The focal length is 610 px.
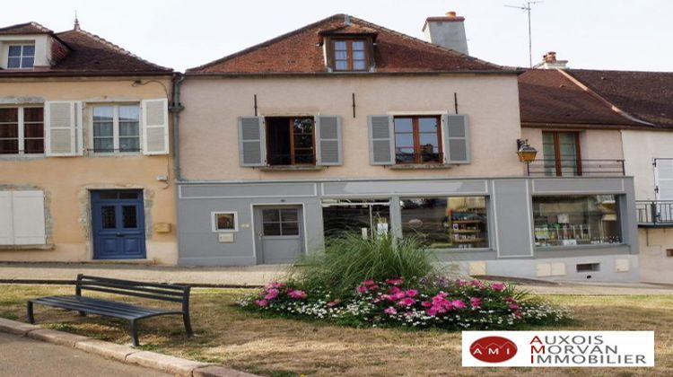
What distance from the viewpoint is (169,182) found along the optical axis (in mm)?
15859

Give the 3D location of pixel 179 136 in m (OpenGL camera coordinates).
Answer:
(-4.11, 1.35, -15.99)

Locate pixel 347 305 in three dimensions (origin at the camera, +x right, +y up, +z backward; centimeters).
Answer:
(14, -148, -772)

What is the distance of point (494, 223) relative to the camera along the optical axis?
16.7m

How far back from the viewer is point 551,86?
69.8 feet

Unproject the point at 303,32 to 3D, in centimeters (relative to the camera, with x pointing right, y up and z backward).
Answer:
(-97, 462, -1817)

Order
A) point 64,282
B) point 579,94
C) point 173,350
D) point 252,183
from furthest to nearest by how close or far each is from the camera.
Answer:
point 579,94
point 252,183
point 64,282
point 173,350

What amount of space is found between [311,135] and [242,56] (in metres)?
3.05

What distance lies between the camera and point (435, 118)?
1698 cm

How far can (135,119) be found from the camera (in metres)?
16.0

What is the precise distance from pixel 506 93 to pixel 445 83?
5.82 ft

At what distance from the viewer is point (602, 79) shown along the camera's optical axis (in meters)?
22.2

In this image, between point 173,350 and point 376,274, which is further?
point 376,274

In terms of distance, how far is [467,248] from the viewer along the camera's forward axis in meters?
16.8

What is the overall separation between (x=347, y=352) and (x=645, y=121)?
55.1 ft

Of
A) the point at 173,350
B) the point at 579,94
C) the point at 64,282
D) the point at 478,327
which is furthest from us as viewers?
the point at 579,94

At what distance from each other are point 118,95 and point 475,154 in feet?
31.6

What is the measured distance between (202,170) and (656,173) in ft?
44.9

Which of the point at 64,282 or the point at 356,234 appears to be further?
the point at 64,282

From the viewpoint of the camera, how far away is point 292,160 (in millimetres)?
16375

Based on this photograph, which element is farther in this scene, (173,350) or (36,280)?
(36,280)

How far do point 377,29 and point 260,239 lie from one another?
7129 mm

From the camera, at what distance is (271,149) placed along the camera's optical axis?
16422 millimetres
